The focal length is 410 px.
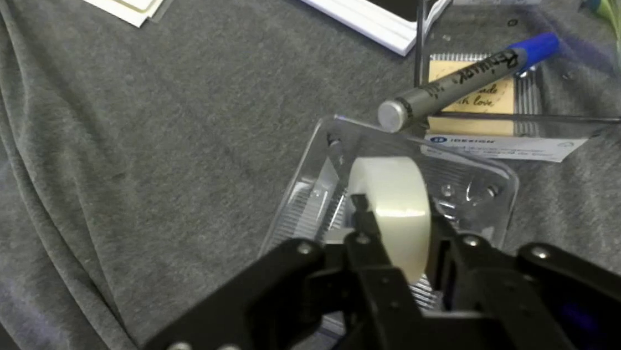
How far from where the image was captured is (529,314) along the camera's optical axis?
86 mm

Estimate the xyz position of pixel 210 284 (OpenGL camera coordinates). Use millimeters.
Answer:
(-63, -69, -258)

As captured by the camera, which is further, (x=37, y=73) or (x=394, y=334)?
(x=37, y=73)

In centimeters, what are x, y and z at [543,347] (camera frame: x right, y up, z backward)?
(4.3, -3.2, -7.4)

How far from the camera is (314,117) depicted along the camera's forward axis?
11.47 inches

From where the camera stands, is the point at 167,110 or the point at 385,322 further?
the point at 167,110

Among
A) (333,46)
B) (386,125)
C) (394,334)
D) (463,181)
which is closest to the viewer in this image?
(394,334)

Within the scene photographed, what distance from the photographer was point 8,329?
265mm

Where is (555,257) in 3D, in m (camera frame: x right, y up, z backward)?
(0.071, -0.024, -0.115)

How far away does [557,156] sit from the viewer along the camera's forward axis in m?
0.246

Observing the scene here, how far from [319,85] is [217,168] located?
0.096 meters

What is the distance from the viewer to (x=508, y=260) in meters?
0.117

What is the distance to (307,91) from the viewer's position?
11.82 inches

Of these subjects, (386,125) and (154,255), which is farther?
(154,255)

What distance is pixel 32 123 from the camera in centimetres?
31.4

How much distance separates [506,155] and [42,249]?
1.021 feet

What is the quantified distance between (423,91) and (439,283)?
3.87 inches

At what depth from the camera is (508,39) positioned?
0.287 metres

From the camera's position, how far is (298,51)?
31.4cm

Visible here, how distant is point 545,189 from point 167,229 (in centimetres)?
24.7

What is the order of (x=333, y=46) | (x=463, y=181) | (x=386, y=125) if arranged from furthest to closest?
(x=333, y=46)
(x=463, y=181)
(x=386, y=125)

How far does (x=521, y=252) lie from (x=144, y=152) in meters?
0.263

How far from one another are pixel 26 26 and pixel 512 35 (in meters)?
0.398
